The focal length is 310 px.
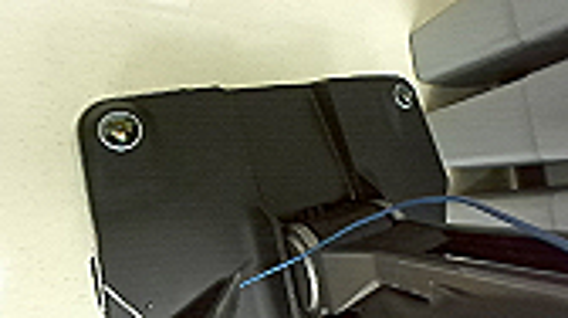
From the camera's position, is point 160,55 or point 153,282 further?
point 160,55

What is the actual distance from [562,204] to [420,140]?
446 mm

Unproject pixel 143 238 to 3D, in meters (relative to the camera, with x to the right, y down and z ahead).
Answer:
(-0.184, 0.104, 0.404)

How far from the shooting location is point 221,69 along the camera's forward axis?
79.3 cm

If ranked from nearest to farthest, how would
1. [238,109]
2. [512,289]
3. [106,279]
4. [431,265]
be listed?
1. [512,289]
2. [431,265]
3. [106,279]
4. [238,109]

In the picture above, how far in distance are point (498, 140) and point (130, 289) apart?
87.7 cm

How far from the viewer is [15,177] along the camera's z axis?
0.585m

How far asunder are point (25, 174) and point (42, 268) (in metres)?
0.184

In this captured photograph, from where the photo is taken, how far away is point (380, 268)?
0.307 metres

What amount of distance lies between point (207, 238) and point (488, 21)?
93.9 centimetres

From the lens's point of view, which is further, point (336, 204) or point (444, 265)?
point (336, 204)

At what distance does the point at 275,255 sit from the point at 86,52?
0.609 metres

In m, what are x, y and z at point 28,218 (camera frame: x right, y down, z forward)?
(-0.483, 0.112, 0.582)

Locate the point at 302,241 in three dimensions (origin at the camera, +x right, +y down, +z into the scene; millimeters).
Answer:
(24, 106, 394)

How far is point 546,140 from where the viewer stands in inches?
28.38

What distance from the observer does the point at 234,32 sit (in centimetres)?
82.6

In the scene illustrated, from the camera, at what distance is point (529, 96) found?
75.4cm

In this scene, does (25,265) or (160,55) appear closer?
(25,265)

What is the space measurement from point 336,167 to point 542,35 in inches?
26.74

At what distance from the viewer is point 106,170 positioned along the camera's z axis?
401 millimetres

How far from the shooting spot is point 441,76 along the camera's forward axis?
100.3 cm

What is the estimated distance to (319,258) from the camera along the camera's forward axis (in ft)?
1.205

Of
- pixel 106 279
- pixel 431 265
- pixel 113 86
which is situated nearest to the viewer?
pixel 431 265
